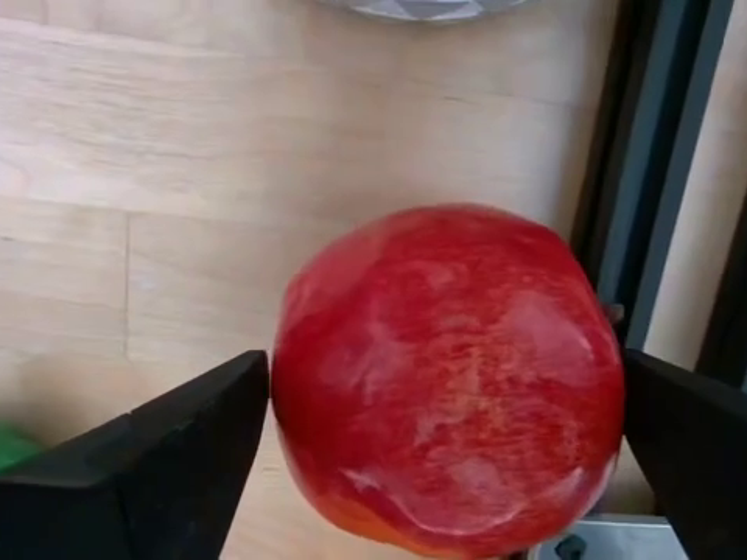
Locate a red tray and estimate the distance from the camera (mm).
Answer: I can't find the red tray in this picture.
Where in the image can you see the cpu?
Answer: I'd need a view that shows the cpu, and this one doesn't.
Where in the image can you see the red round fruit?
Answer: column 448, row 375
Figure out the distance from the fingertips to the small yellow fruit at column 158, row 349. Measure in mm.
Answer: The camera can't see the small yellow fruit from here.
